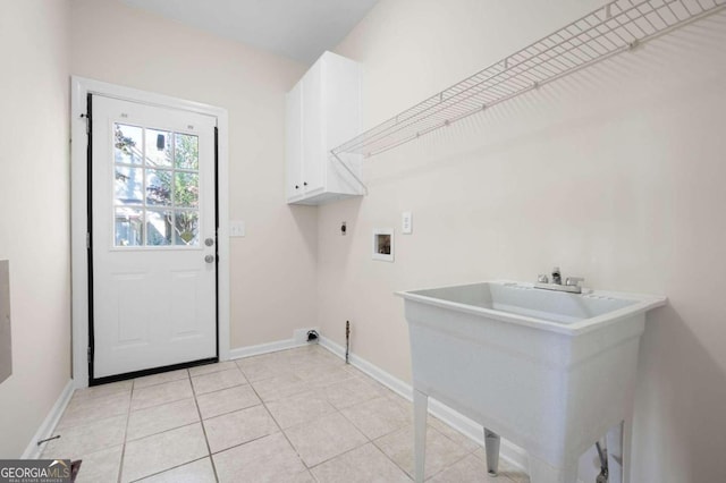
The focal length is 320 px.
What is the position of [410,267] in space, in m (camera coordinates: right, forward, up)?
(0.29, 2.02, -0.16)

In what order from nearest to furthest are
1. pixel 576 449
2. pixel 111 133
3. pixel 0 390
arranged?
pixel 576 449 → pixel 0 390 → pixel 111 133

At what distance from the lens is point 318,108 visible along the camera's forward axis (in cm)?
238

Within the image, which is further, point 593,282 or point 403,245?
point 403,245

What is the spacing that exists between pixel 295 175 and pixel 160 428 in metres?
1.92

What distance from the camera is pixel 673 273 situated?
3.29 ft

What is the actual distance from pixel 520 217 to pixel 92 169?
268cm

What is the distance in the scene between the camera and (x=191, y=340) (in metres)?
2.54

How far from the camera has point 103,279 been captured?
2244mm

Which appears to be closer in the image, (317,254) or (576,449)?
(576,449)

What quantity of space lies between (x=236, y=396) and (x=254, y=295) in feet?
3.04

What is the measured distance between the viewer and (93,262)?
2.22 m

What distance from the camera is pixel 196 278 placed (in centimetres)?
256

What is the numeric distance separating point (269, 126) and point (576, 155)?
2.42 meters

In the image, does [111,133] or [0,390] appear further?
[111,133]

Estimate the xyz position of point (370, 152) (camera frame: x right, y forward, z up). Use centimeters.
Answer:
(5, 234, 64)

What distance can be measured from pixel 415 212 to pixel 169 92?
2095mm

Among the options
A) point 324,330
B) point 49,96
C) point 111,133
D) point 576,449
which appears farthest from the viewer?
point 324,330

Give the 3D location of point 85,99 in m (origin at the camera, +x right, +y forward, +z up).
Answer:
(-1.87, 2.18, 0.96)

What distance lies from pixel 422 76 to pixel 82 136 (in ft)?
7.40

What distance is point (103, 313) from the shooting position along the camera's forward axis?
2244 mm

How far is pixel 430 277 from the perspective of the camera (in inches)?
74.0

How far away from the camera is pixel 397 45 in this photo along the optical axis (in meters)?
2.11
